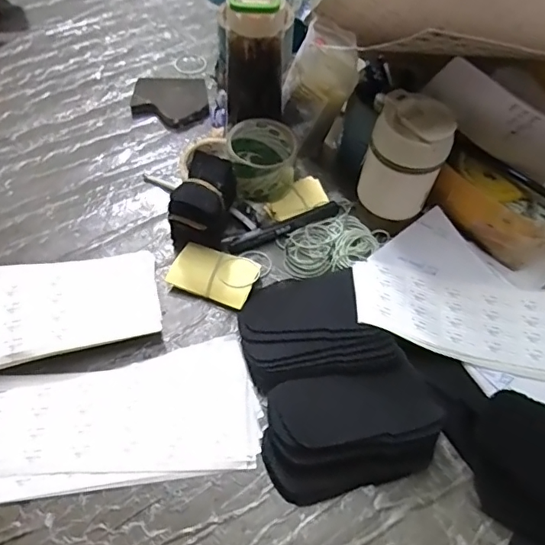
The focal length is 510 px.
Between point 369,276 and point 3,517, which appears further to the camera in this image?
point 369,276

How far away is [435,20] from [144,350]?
480 millimetres

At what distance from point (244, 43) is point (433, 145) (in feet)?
0.804

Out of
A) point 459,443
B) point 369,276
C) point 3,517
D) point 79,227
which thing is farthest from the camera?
point 79,227

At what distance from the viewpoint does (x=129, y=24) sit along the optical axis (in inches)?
33.66

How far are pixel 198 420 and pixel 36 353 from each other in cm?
17.0

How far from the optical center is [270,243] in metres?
0.614

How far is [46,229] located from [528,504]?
0.584m

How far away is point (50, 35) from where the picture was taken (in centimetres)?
82.2

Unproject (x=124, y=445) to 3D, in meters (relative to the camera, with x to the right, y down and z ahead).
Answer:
(-0.138, 0.161, 0.475)

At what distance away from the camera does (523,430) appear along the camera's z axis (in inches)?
18.85

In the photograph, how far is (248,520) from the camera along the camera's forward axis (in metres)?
0.453

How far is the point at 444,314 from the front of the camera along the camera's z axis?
1.840 ft

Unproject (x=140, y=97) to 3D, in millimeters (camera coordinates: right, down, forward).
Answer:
(-191, -252, 733)

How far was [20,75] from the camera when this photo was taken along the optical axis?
2.519 feet

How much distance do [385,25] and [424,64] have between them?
0.086 metres

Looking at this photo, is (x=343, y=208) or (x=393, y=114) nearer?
(x=393, y=114)

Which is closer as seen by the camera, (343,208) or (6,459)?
(6,459)

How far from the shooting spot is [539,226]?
1.803ft

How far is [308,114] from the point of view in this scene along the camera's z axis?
65.1 centimetres

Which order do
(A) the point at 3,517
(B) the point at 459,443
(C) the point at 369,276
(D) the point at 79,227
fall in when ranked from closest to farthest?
(A) the point at 3,517 < (B) the point at 459,443 < (C) the point at 369,276 < (D) the point at 79,227

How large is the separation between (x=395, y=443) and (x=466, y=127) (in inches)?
14.46

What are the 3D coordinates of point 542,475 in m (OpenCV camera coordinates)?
(0.246, 0.185, 0.464)
